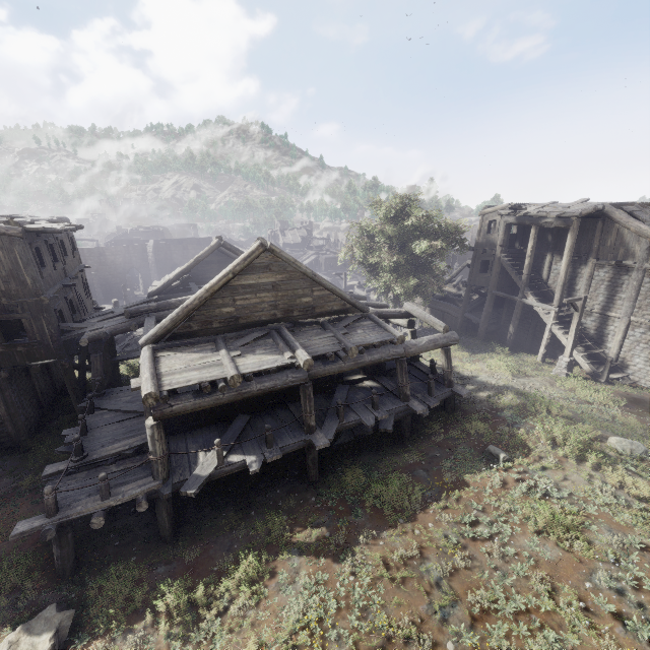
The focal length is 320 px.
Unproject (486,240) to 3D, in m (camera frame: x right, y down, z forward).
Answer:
(11.95, -6.25, 23.97)

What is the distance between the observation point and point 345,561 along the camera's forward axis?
26.8 feet

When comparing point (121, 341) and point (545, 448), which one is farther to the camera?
point (121, 341)

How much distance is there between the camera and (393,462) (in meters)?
11.8

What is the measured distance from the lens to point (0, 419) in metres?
13.4

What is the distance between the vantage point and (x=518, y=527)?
8539mm

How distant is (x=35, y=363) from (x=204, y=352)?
8904mm

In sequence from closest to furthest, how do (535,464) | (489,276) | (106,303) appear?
(535,464)
(489,276)
(106,303)

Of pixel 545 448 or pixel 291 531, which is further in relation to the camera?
pixel 545 448

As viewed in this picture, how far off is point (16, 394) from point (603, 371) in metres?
28.9

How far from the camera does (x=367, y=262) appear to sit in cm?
2384

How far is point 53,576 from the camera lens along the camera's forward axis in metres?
8.41

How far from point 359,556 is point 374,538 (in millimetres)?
769

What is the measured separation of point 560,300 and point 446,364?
11207 mm

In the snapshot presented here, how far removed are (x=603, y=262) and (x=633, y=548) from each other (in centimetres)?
1733

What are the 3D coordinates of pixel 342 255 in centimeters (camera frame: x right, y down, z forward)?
(135, -530, 2475)

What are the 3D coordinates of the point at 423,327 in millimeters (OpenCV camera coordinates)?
(8401, 218, 27859)

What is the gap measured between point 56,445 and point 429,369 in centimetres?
1667

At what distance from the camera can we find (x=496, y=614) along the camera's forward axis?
22.0 ft

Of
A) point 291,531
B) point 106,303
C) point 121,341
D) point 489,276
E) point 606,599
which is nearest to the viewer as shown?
point 606,599

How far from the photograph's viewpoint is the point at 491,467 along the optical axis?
10.8m

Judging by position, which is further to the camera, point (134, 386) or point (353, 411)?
point (353, 411)

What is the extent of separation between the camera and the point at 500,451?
10922 millimetres
